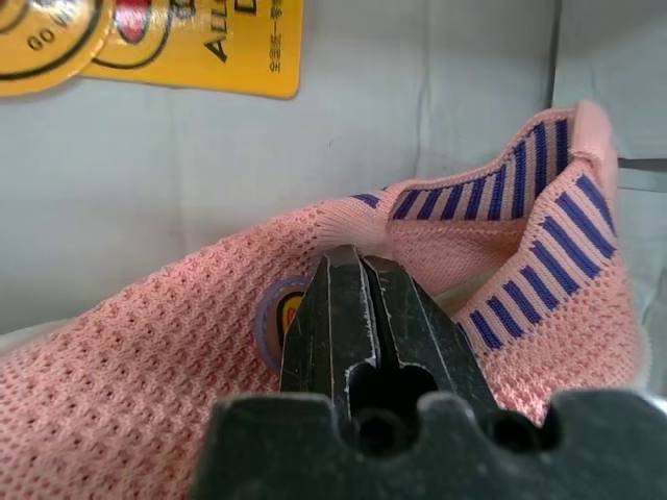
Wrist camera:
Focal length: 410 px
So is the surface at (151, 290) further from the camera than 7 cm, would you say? Yes
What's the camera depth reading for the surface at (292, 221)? Roughly 10.1 cm
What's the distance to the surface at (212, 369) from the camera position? Roughly 8.8 cm
